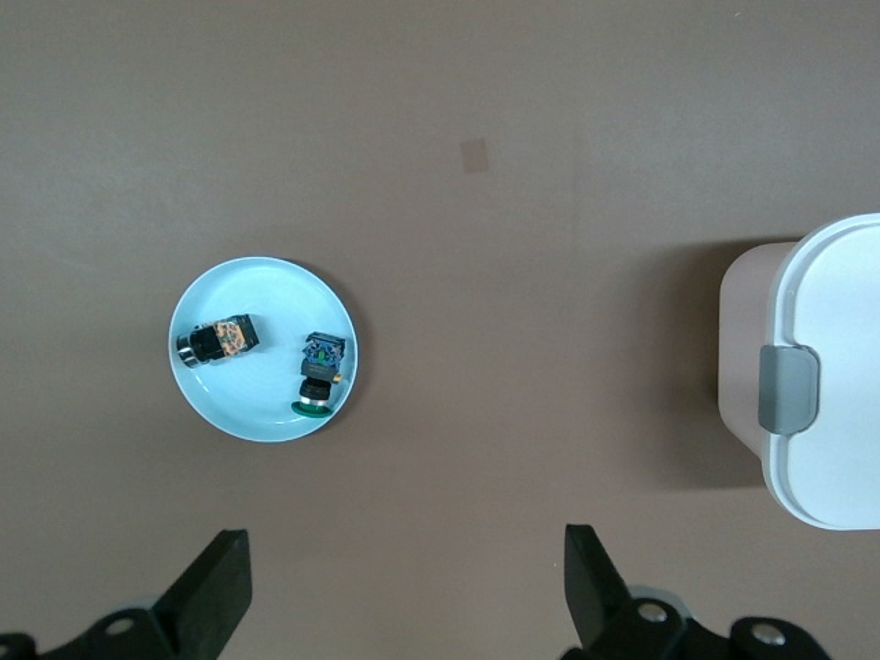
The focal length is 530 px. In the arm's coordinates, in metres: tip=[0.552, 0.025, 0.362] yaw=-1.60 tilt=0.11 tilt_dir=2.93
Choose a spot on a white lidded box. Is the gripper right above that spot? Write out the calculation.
White lidded box: pixel (824, 371)
Where the gripper would land: (441, 325)
Error right in the image ≈ 0.275 m
Error up in the image ≈ -0.010 m
Image right, in the arm's axes = (cos(yaw), sin(yaw)) = (cos(-1.60), sin(-1.60)) = (-0.029, -1.000)
Image up, in the arm's axes = (-sin(yaw), cos(yaw)) = (1.000, -0.029)
Move = error right · image right + error up · image up = 0.275 · (-0.029, -1.000) + (-0.010) · (1.000, -0.029) = (-0.018, -0.275) m
Goal = tip + move = (0.552, 0.025) + (-0.018, -0.275) = (0.534, -0.250) m
Length of the move = √((-0.018)² + (-0.275)²) = 0.276 m
Lined up (within 0.02 m)? 0.276 ≥ 0.02, so no
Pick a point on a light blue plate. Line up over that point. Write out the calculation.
Light blue plate: pixel (260, 285)
Where the gripper would land: (441, 325)
Error right in the image ≈ -0.176 m
Error up in the image ≈ 0.044 m
Image right, in the arm's axes = (cos(yaw), sin(yaw)) = (cos(-1.60), sin(-1.60)) = (-0.029, -1.000)
Image up, in the arm's axes = (-sin(yaw), cos(yaw)) = (1.000, -0.029)
Move = error right · image right + error up · image up = -0.176 · (-0.029, -1.000) + 0.044 · (1.000, -0.029) = (0.049, 0.175) m
Goal = tip + move = (0.552, 0.025) + (0.049, 0.175) = (0.601, 0.200) m
Length of the move = √(0.049² + 0.175²) = 0.182 m
Lined up to begin with (within 0.02 m)? 0.182 ≥ 0.02, so no
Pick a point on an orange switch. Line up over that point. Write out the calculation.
Orange switch: pixel (222, 340)
Where the gripper would land: (441, 325)
Error right in the image ≈ -0.207 m
Error up in the image ≈ -0.005 m
Image right, in the arm's axes = (cos(yaw), sin(yaw)) = (cos(-1.60), sin(-1.60)) = (-0.029, -1.000)
Image up, in the arm's axes = (-sin(yaw), cos(yaw)) = (1.000, -0.029)
Move = error right · image right + error up · image up = -0.207 · (-0.029, -1.000) + (-0.005) · (1.000, -0.029) = (0.001, 0.207) m
Goal = tip + move = (0.552, 0.025) + (0.001, 0.207) = (0.553, 0.232) m
Length of the move = √(0.001² + 0.207²) = 0.207 m
Lined up to begin with (within 0.02 m)? 0.207 ≥ 0.02, so no
